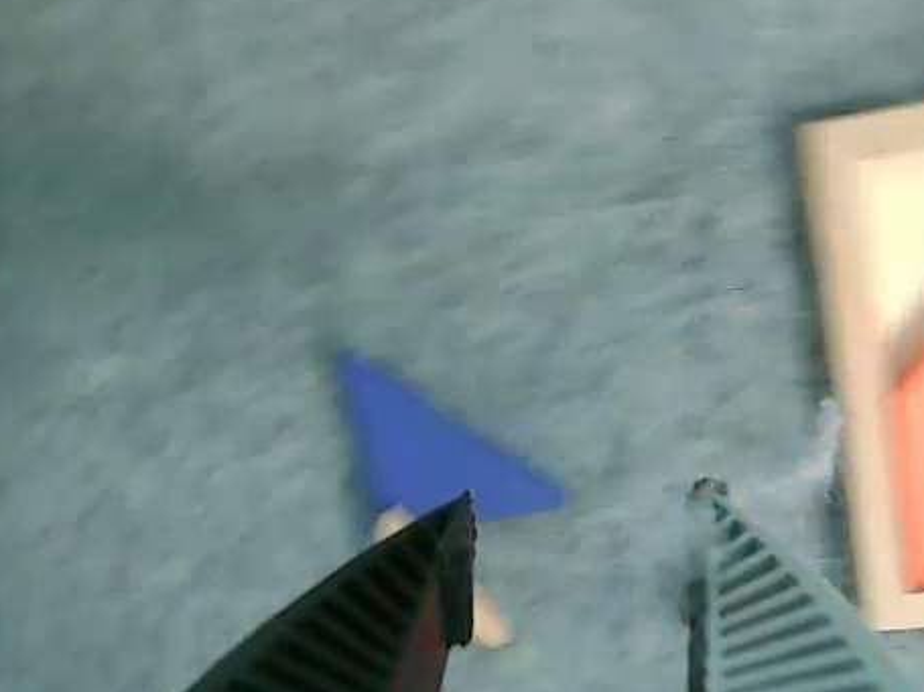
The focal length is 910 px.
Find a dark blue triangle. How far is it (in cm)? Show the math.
Location: (425, 443)
Opposite edges: (397, 506), (456, 418)
Size in the image = √((456 - 397)² + (506 - 418)²) = 106 px
Physical size ≈ 2.7 cm
Depth = focal length × physical size / size in the image = 910 × 2.7 / 106 = 23.2 cm
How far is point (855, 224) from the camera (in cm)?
20.0
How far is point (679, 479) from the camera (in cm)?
22.5
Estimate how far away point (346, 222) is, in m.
0.215
